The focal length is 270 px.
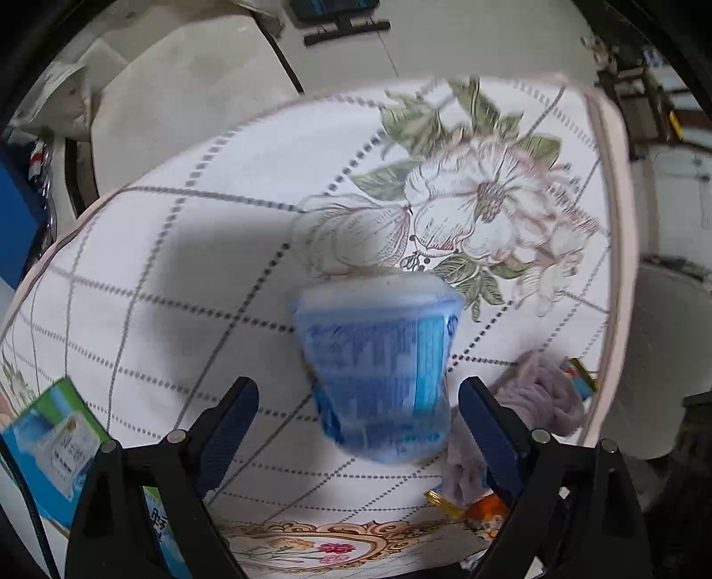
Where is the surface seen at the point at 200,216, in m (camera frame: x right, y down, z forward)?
(-0.064, -0.034, 0.092)

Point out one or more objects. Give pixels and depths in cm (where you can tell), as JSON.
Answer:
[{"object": "blue soft tissue pack", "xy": [378, 365]}, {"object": "round floral table", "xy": [178, 267], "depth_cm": 9.7}]

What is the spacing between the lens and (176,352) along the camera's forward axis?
0.109 meters

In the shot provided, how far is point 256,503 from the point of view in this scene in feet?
0.503

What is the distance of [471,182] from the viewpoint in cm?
10.0

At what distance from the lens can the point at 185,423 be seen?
0.123 meters

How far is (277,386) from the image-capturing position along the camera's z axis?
120 millimetres

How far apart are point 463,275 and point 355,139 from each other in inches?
2.85

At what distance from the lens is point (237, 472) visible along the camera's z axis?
0.458 feet

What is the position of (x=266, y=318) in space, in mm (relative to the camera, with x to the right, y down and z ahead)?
(-39, 7, 109)

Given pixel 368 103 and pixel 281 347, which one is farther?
pixel 281 347

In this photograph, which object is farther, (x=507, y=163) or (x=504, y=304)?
(x=504, y=304)

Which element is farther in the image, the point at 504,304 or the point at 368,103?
the point at 504,304

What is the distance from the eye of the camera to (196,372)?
113 millimetres

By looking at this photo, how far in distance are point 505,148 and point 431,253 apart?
6.2 cm

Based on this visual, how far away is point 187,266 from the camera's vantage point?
0.097 meters

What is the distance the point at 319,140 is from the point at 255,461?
172 millimetres
